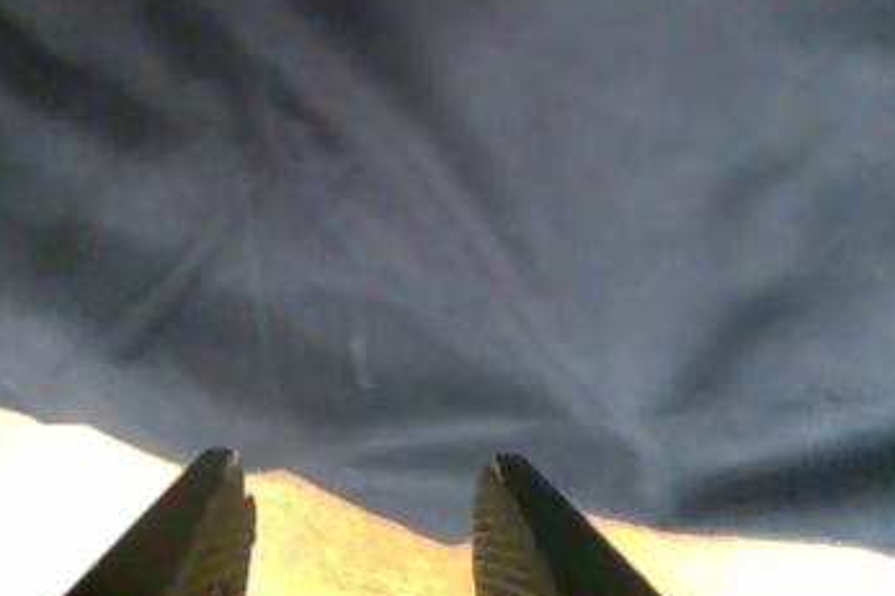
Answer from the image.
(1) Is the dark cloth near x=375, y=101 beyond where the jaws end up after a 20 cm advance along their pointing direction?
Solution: No.
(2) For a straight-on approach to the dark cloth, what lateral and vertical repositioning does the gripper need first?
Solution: 0.3 cm to the right and 0.3 cm up.
